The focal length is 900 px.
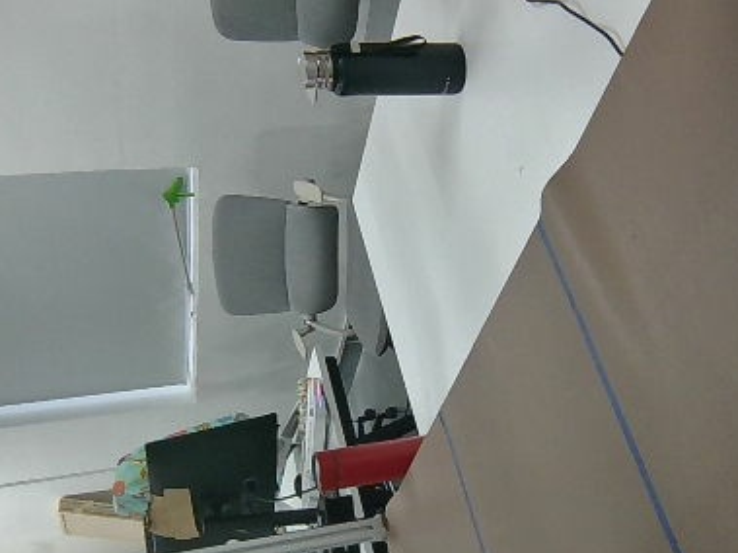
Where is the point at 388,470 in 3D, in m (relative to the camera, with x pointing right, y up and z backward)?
(0.030, -0.303, -1.392)

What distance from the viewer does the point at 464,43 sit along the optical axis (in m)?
1.271

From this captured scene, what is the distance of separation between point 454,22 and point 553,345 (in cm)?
60.8

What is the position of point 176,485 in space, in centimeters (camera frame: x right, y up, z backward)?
(-47.4, -51.7, -222.1)

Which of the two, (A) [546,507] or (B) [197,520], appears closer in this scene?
(A) [546,507]

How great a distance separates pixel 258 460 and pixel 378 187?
35.73 inches

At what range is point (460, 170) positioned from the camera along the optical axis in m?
1.323

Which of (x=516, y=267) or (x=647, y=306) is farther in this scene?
(x=516, y=267)

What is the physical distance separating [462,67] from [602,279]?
586 millimetres

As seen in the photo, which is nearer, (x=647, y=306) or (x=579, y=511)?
(x=647, y=306)

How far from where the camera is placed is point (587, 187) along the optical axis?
0.777 meters

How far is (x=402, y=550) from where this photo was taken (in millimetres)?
1419

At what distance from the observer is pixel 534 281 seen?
35.21 inches

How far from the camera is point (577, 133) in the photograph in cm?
99.8

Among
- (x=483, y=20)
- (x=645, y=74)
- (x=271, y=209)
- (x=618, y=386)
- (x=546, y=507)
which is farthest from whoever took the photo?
(x=271, y=209)

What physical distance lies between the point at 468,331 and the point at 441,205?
0.207m

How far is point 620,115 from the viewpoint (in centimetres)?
72.0

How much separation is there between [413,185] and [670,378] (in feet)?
2.904

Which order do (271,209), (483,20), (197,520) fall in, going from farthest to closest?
(271,209) → (197,520) → (483,20)

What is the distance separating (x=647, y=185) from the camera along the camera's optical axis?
692 mm

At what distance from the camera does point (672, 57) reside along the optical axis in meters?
0.650

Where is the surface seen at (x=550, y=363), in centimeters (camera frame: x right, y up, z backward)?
(17.9, -8.5, -87.6)

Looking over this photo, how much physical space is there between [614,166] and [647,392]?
0.187 meters
